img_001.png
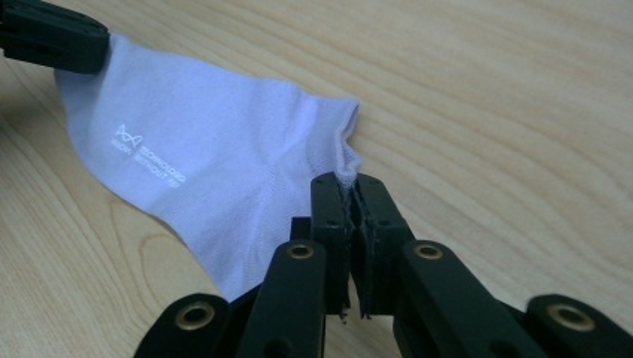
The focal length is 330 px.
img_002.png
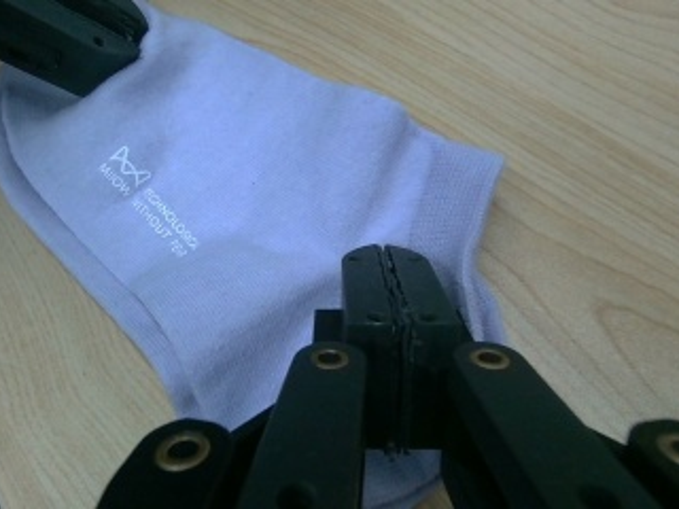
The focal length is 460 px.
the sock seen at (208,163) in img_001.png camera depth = 13.2 cm
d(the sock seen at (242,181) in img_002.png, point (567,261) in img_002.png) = 8.5 cm
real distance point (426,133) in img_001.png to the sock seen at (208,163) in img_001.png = 9.3 cm
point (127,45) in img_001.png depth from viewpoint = 16.8 cm
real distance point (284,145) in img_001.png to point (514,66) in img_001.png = 11.5 cm
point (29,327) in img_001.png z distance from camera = 12.4 cm
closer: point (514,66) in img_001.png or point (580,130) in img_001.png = point (580,130) in img_001.png
